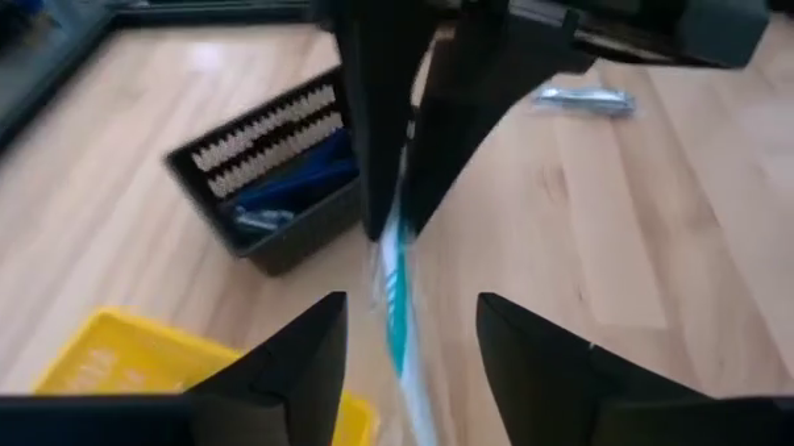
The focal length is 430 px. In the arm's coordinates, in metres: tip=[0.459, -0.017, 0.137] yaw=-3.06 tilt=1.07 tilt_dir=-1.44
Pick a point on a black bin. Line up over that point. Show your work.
Black bin: at (250, 149)
Spot straight below the gripper: (417, 360)
Error right in the picture ~ -0.111 m
Error up in the picture ~ 0.200 m
Picture right, in the arm's axes = (cos(yaw), sin(yaw)) = (cos(-3.06), sin(-3.06)) = (-0.997, -0.082)
Picture up, in the arm's axes = (-sin(yaw), cos(yaw)) = (0.082, -0.997)
Move = error right * picture right + error up * picture up = -0.111 * (-0.997, -0.082) + 0.200 * (0.082, -0.997) = (0.127, -0.190) m
Target = tip + move = (0.459, -0.017) + (0.127, -0.190) = (0.586, -0.207) m
Length of the move = sqrt(0.127**2 + (-0.190)**2) = 0.229 m
Lined up before the move (within 0.02 m)? 0.229 >= 0.02, so no
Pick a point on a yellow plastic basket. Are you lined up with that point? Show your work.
Yellow plastic basket: at (128, 355)
Spot straight below the gripper: (417, 360)
Error right in the picture ~ -0.150 m
Error up in the picture ~ 0.042 m
Picture right, in the arm's axes = (cos(yaw), sin(yaw)) = (cos(-3.06), sin(-3.06)) = (-0.997, -0.082)
Picture up, in the arm's axes = (-sin(yaw), cos(yaw)) = (0.082, -0.997)
Move = error right * picture right + error up * picture up = -0.150 * (-0.997, -0.082) + 0.042 * (0.082, -0.997) = (0.153, -0.030) m
Target = tip + move = (0.459, -0.017) + (0.153, -0.030) = (0.612, -0.047) m
Length of the move = sqrt(0.153**2 + (-0.030)**2) = 0.156 m
Lined up (within 0.02 m)? 0.156 >= 0.02, so no
